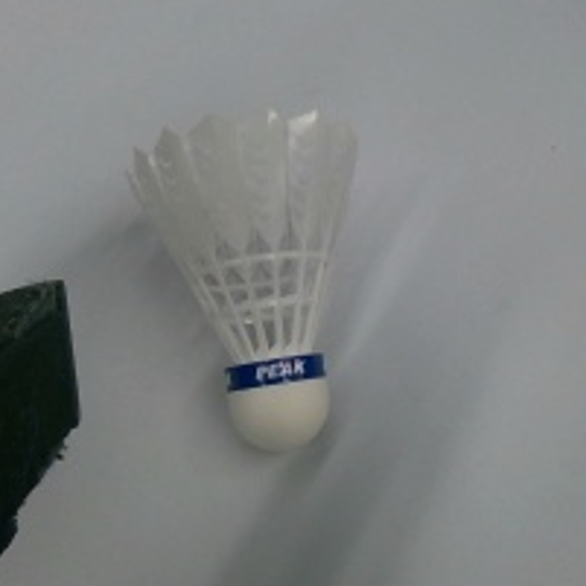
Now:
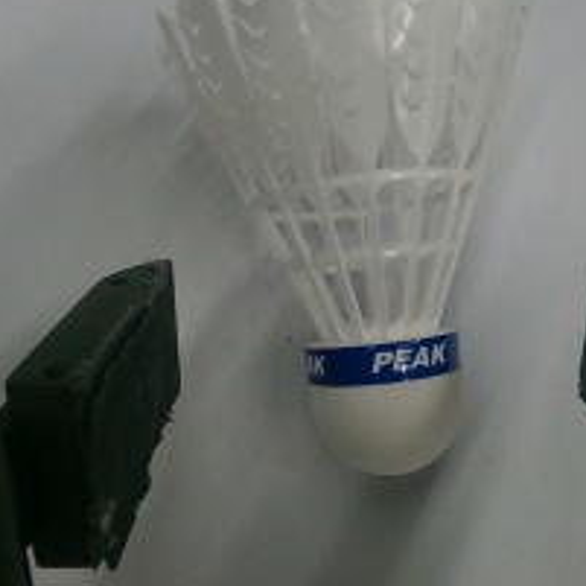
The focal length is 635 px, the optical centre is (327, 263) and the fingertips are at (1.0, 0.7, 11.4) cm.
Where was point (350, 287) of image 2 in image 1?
[242, 327]
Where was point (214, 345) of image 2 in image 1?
[174, 374]
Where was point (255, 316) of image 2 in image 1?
[204, 354]
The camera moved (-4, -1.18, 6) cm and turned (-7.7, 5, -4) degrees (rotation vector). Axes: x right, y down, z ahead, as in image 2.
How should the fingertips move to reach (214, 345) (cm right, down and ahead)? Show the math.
In image 1: (174, 374)
Lens distortion: small
With the camera's turn undone = (174, 374) rotated by (7.7, -5, 4) degrees = (112, 276)
Parallax in x = 112 - 214 = -102 px
Pixels from centre = 112 - 327 = -215 px
Depth = (focal length * move right - pixels from centre * move ahead) / parallax = (635 * (-4) - (-215) * 6) / (-102) = (-2540 - (-1290)) / (-102) = -1250 / (-102) = 12.3 cm
Right of the camera = (x - centre x) * depth / focal length = (214 - 327) * 12.3 / 635 = -2.2 cm
Down from the camera = (y - centre y) * depth / focal length = (345 - 263) * 12.3 / 635 = 1.6 cm
From the fingertips = (right, down, depth) - fingertips = (-2.2, 1.6, 12.3) - (1.0, 0.7, 11.4) = (-3.2, 0.9, 0.9) cm
Would closing now pinch that exact spot? maybe
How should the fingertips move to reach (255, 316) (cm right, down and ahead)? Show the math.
In image 1: (204, 354)
Lens distortion: small
With the camera's turn undone = (204, 354) rotated by (7.7, -5, 4) degrees = (144, 258)
Parallax in x = 144 - 255 = -111 px
Pixels from centre = 144 - 327 = -183 px
Depth = (focal length * move right - pixels from centre * move ahead) / parallax = (635 * (-4) - (-183) * 6) / (-111) = (-2540 - (-1098)) / (-111) = -1442 / (-111) = 13.0 cm
Right of the camera = (x - centre x) * depth / focal length = (255 - 327) * 13.0 / 635 = -1.5 cm
Down from the camera = (y - centre y) * depth / focal length = (316 - 263) * 13.0 / 635 = 1.1 cm
From the fingertips = (right, down, depth) - fingertips = (-1.5, 1.1, 13.0) - (1.0, 0.7, 11.4) = (-2.5, 0.4, 1.6) cm
Would closing now pinch that exact spot? maybe
